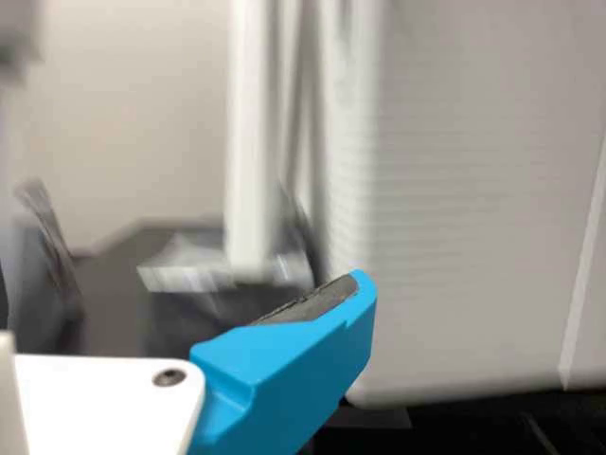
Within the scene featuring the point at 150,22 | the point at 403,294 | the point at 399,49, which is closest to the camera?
the point at 399,49

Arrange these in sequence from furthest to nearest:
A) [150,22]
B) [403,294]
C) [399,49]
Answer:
[150,22], [403,294], [399,49]

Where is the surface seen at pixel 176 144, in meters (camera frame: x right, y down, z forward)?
(-0.238, -0.158, 0.783)

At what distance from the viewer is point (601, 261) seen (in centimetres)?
20.7

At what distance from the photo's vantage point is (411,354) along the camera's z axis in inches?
8.61

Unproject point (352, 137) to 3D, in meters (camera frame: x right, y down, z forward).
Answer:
(0.023, -0.042, 0.192)

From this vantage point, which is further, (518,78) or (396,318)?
(396,318)

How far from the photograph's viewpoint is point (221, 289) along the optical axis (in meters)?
0.213

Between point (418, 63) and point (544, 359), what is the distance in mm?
169

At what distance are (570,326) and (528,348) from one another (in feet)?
0.080

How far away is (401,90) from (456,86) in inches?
0.97

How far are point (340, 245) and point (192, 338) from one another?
0.093 m

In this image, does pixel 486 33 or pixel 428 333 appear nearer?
pixel 486 33

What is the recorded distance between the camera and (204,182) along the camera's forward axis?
2.609ft

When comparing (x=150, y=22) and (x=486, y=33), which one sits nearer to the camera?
(x=486, y=33)

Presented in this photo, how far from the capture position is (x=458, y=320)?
0.703ft

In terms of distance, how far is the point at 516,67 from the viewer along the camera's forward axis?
181 mm

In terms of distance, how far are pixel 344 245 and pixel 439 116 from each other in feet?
0.252

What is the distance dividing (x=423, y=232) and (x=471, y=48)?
0.082 meters

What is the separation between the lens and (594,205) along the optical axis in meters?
0.201

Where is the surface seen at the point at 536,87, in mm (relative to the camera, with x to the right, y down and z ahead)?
(103, -62, 184)

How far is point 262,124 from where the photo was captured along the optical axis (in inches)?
8.15

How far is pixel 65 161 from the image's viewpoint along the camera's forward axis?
2.655ft
